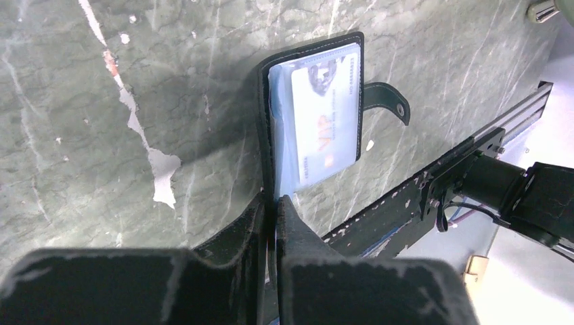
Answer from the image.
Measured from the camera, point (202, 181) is 6.9 in away.
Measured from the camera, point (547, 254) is 32.8 in away.
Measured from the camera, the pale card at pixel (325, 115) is 7.6 in away.
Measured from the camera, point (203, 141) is 6.5 in away.
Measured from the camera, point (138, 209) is 6.3 in away.
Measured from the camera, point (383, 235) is 13.9 in away.
